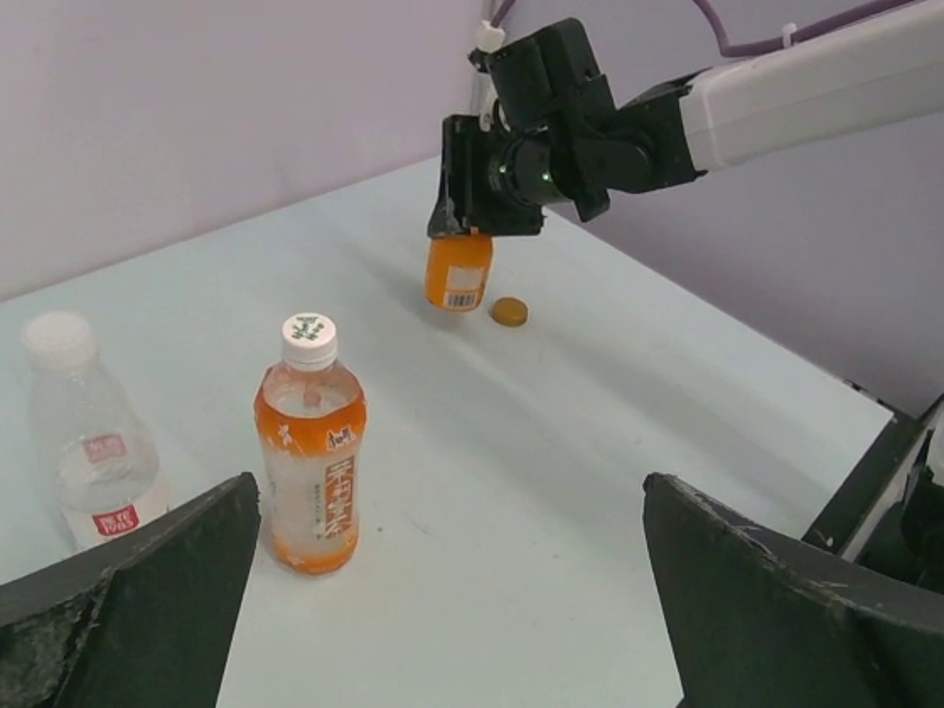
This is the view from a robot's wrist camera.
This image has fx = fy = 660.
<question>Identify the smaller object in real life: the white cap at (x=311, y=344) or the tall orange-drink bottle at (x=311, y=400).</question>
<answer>the white cap</answer>
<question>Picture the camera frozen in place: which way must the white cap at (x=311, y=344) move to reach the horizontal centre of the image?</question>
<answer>right</answer>
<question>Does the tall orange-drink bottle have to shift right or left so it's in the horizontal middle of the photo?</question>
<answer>right</answer>
